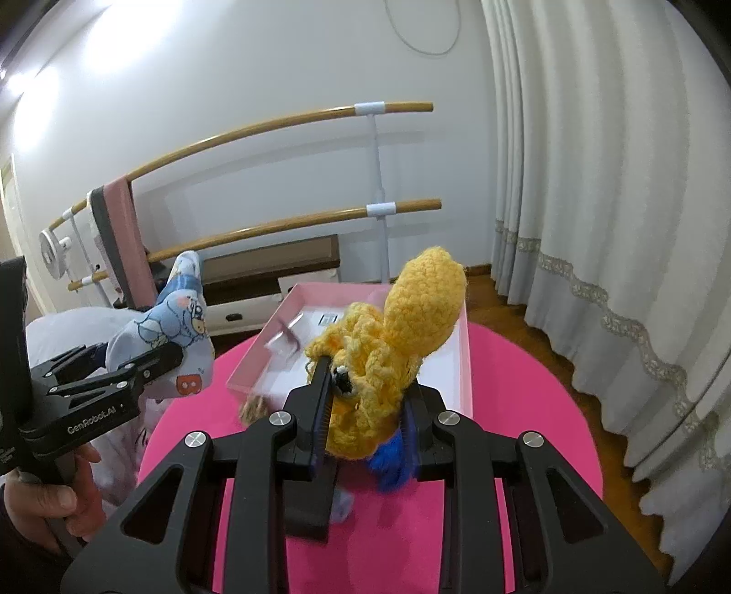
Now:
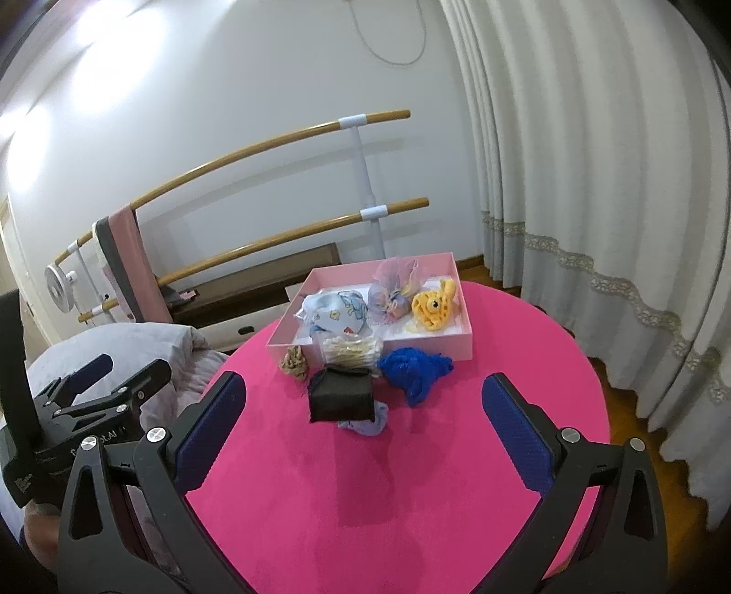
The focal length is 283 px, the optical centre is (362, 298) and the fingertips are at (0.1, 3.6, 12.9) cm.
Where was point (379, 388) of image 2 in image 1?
[346, 470]
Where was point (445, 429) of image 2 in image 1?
[418, 525]
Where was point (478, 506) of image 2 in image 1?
out of view
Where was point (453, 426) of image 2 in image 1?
[428, 523]
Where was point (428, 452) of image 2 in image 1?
[395, 549]
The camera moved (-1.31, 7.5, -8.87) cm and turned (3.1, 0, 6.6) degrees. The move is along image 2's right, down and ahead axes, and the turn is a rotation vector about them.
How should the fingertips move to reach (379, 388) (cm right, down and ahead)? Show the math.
In image 1: (346, 470)
Lens distortion: too large to triangulate
Estimated depth ≈ 34.7 cm
Right of the camera ≈ 2.1 cm
Down from the camera ≈ 11.4 cm
From the fingertips = (right, down, depth) - fingertips = (2.1, 11.4, 34.7) - (0.1, 3.6, 12.9) = (2.0, 7.8, 21.8) cm
Would closing now pinch that exact spot? no
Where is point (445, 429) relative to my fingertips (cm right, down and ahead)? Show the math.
In image 1: (418, 525)
Lens distortion: too large to triangulate
Estimated depth ≈ 27.4 cm
Right of the camera ≈ 9.0 cm
Down from the camera ≈ 14.3 cm
From the fingertips = (right, down, depth) - fingertips = (9.0, 14.3, 27.4) - (0.1, 3.6, 12.9) = (8.9, 10.7, 14.5) cm
Would closing now pinch that exact spot? no
